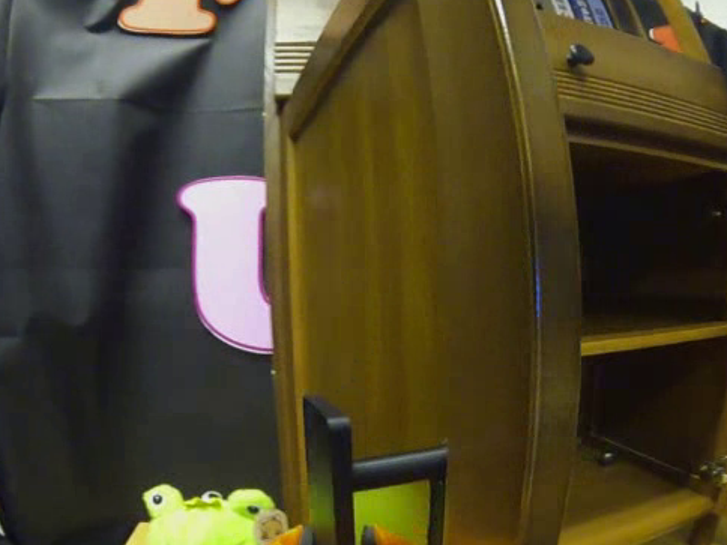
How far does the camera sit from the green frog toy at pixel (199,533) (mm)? 361 mm.
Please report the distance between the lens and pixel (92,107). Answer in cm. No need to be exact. 56 cm.
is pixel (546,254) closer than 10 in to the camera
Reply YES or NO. YES.
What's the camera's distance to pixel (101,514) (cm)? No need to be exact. 54 cm.
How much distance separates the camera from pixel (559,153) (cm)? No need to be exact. 12 cm.
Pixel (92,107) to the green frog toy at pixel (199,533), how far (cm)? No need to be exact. 62 cm.
